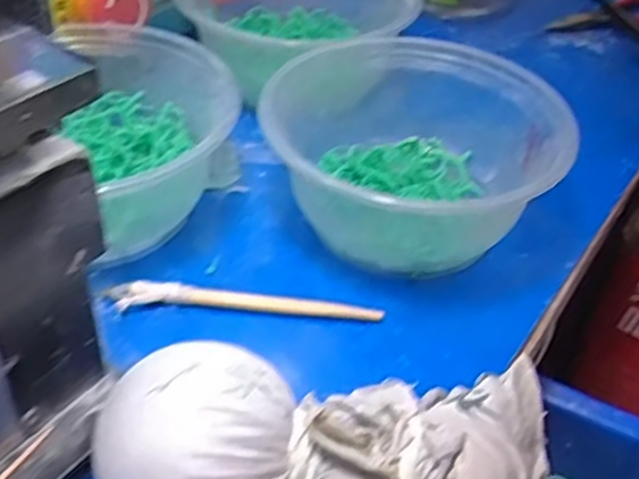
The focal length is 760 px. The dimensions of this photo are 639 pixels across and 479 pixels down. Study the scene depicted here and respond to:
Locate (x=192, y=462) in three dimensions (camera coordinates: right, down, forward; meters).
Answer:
(-0.035, 0.062, 0.214)

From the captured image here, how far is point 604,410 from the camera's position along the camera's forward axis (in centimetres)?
36.3

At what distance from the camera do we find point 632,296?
0.54 meters

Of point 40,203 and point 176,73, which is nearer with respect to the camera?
point 40,203

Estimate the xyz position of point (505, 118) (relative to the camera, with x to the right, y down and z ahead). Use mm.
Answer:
(90, -58, 366)

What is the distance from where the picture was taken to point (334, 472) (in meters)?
0.23

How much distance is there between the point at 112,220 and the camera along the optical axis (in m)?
0.32

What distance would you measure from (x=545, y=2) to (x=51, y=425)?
19.83 inches

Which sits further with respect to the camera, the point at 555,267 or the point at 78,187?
the point at 555,267

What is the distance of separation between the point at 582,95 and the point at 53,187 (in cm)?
39.4

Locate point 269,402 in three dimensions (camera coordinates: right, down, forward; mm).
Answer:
(-15, 49, 234)

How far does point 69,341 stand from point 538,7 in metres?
0.49

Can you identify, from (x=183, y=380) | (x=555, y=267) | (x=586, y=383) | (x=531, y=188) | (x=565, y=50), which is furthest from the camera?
(x=586, y=383)

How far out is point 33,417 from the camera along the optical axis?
0.825ft

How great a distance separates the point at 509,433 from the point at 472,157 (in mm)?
174

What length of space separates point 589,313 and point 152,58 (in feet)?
1.21

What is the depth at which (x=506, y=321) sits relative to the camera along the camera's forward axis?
0.32 metres

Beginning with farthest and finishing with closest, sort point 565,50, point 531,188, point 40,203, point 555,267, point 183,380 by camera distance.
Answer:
point 565,50 > point 555,267 > point 531,188 > point 183,380 > point 40,203

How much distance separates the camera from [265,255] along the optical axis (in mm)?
349

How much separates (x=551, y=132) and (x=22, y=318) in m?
0.23

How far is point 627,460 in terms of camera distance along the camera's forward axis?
1.205 feet

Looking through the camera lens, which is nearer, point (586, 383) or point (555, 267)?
point (555, 267)

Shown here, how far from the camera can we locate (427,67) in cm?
38.3
